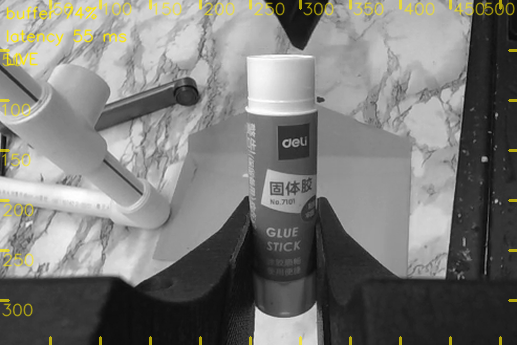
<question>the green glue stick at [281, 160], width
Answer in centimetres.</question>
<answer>Roughly 1.8 cm</answer>
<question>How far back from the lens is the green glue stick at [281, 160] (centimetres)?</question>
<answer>Roughly 10.5 cm</answer>
